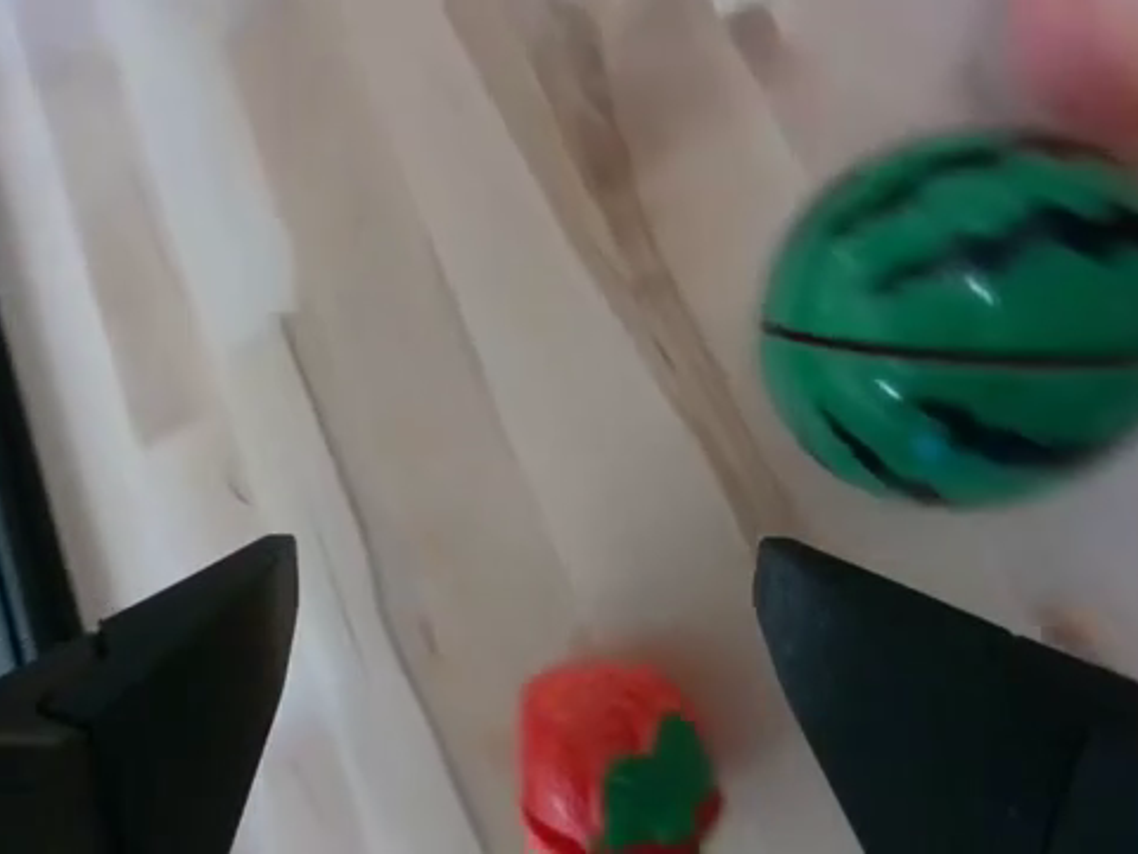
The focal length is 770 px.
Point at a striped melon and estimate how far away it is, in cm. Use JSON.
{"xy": [975, 314], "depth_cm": 11.0}
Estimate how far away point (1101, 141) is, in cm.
14.4
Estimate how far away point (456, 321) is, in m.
0.210
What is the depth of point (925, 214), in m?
0.116
